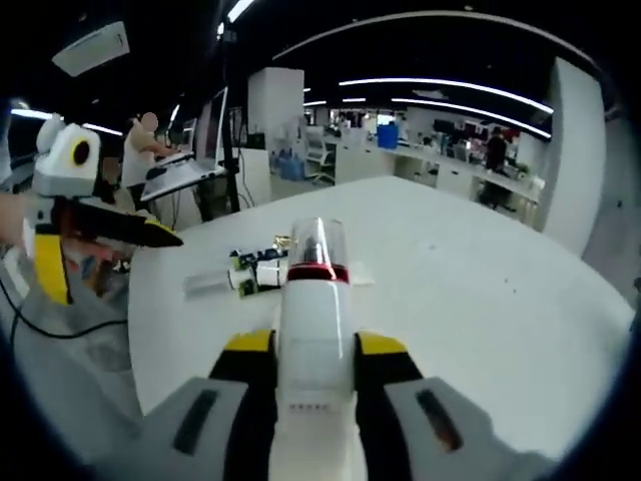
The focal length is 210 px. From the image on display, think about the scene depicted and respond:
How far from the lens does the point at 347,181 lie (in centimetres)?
293.0

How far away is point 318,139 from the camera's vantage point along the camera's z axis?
3224mm

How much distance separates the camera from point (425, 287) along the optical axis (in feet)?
1.061

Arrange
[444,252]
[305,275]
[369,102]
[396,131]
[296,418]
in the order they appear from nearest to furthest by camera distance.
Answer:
1. [296,418]
2. [305,275]
3. [444,252]
4. [396,131]
5. [369,102]

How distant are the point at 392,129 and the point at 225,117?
2522mm

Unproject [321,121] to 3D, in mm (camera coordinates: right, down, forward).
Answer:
(59, -3173, 5048)

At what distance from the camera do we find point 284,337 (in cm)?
9.2

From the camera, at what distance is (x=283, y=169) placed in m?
3.559

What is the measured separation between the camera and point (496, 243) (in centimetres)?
45.0

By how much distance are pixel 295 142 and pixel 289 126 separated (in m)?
0.470

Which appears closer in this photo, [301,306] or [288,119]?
[301,306]

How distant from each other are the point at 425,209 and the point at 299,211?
0.413 meters

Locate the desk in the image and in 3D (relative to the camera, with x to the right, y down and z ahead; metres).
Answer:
(471,291), at (0.279, 0.095, 0.302)

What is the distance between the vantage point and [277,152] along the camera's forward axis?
405.6 centimetres

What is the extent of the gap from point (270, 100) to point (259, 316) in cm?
468.9

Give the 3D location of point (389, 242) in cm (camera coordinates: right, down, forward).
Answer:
(15.8, 0.6, 45.4)

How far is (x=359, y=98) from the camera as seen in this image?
4.627 meters

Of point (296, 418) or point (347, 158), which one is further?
point (347, 158)
